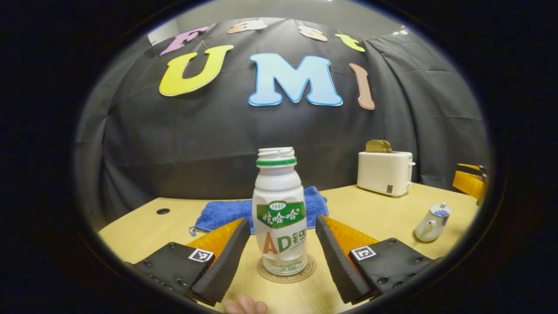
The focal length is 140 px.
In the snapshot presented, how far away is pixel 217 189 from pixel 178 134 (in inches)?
10.97

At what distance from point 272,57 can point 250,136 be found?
0.40 metres

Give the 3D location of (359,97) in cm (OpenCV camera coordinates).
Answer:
(38.8, -35.4, 56.1)

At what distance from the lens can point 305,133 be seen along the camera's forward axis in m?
0.51

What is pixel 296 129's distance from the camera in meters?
0.50

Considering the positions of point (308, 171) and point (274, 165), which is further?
point (308, 171)

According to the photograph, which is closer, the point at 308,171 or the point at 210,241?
the point at 210,241

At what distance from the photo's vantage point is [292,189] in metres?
0.12

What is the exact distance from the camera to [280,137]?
48.9 cm

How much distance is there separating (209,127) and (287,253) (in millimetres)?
468

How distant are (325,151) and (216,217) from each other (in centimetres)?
46.2

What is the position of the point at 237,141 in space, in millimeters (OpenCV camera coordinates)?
(-150, -72, 459)

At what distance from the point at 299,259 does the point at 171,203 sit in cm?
57.2

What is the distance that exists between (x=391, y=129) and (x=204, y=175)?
101.2cm

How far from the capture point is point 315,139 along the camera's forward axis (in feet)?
1.71

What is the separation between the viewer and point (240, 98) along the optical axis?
1.442 ft

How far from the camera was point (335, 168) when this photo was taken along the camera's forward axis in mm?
564

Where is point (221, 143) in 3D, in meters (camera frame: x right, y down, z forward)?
(-0.207, -0.064, 0.447)

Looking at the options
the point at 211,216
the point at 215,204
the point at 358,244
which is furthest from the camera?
the point at 215,204

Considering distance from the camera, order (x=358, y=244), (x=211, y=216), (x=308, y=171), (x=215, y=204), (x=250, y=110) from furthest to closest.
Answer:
(x=308, y=171) → (x=250, y=110) → (x=215, y=204) → (x=211, y=216) → (x=358, y=244)

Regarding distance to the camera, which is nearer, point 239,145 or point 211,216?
point 211,216

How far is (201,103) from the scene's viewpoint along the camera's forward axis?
41.0cm

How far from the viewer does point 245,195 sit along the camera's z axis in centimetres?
49.9
